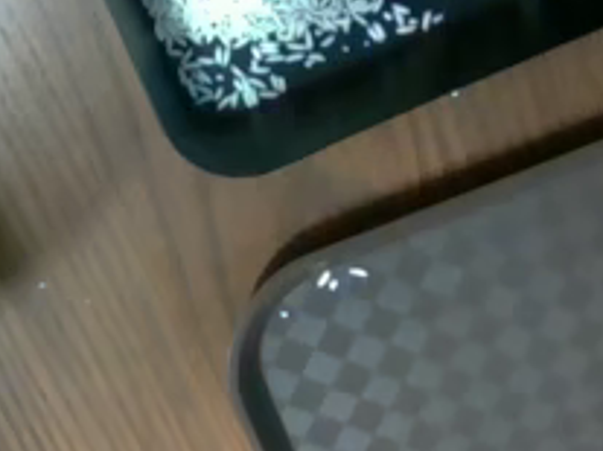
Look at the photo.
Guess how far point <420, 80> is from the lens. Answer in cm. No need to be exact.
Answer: 32
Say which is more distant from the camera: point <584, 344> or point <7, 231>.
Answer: point <584, 344>
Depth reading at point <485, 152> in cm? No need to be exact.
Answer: 35
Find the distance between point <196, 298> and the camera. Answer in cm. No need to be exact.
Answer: 35
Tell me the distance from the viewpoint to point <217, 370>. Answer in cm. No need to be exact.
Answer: 36
